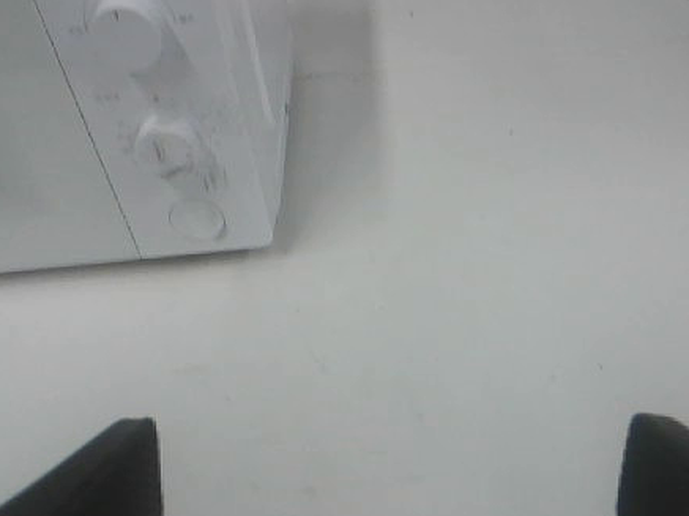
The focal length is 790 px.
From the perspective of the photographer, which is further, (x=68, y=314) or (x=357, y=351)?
(x=68, y=314)

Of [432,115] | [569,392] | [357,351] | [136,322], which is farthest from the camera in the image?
[432,115]

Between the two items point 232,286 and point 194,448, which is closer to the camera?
point 194,448

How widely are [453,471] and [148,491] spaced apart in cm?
33.3

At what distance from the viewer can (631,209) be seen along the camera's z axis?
565 mm

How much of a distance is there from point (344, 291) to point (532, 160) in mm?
197

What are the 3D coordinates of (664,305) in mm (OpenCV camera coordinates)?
(204, 30, 494)

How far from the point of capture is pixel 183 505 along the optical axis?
0.43 metres

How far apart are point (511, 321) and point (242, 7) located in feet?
0.85

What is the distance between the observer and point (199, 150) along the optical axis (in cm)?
48.3

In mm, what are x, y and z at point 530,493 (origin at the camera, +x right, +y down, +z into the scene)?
(99, 125, 413)

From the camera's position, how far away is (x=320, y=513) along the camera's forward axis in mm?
420

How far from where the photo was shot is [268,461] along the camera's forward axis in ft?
1.47

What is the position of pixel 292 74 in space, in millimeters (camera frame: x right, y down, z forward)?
(-46, -164, 716)

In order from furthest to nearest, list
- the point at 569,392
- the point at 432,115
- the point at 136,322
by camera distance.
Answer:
the point at 432,115, the point at 136,322, the point at 569,392

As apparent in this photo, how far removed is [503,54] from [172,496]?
501mm

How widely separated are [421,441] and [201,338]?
16.6 centimetres

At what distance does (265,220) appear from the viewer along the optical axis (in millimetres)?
534

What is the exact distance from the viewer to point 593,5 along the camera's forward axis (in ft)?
2.56

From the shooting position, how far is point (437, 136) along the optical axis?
65.5cm

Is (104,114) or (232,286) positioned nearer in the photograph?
(104,114)

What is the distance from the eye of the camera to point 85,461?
0.336ft

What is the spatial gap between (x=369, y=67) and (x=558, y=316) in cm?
34.8
